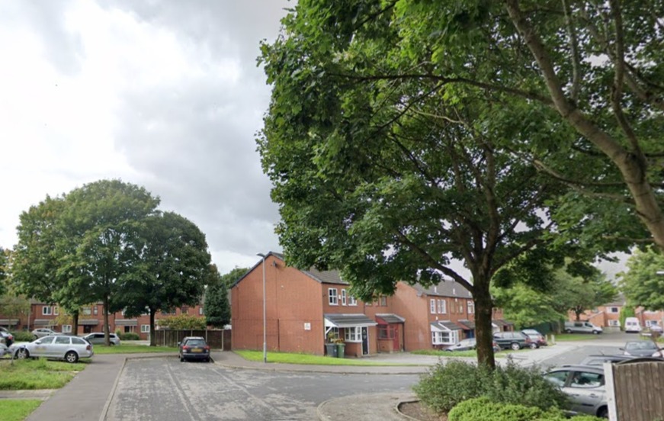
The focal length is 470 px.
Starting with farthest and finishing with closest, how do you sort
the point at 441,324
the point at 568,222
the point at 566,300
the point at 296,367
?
the point at 566,300 > the point at 441,324 > the point at 296,367 > the point at 568,222

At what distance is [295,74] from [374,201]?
5177mm

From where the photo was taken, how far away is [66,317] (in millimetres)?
57406

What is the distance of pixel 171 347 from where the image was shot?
43.2 metres

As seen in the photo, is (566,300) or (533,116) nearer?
(533,116)

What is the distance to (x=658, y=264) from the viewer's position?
37.7 metres

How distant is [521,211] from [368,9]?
8.46 metres

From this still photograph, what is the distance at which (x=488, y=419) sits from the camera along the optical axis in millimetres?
8688

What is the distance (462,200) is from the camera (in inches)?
456

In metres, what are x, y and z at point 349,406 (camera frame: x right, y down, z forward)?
(0.49, 5.45, 13.12)

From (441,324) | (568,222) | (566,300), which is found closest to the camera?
(568,222)

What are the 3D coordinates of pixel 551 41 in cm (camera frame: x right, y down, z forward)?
(431, -331, 925)

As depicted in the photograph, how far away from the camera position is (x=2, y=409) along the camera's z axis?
1151cm

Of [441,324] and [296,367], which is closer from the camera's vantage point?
[296,367]

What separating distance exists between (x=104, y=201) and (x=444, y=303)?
34463 millimetres

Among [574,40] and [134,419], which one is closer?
[574,40]

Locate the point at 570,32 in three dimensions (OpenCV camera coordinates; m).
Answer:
(2.87, -2.14, 5.66)

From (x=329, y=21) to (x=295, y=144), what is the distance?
6199mm

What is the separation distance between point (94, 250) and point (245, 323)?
1357 centimetres

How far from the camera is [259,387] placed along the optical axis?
1784cm

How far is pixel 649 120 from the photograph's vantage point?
8773mm

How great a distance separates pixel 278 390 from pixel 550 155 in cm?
1274

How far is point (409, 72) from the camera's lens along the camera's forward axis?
8102 millimetres
